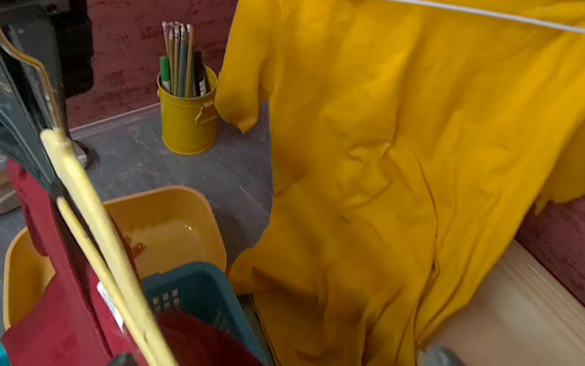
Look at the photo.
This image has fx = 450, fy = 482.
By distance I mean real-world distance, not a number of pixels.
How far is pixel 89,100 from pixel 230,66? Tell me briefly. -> Just about 408 millimetres.
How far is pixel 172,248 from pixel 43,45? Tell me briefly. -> Just about 443 millimetres.
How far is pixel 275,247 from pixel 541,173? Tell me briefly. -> Just about 337 millimetres.
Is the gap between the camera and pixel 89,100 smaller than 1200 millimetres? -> Yes.
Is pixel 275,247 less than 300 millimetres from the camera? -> No.
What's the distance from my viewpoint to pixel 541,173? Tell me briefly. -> 492 millimetres.
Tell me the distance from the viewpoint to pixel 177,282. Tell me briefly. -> Somewhere near 497 millimetres.
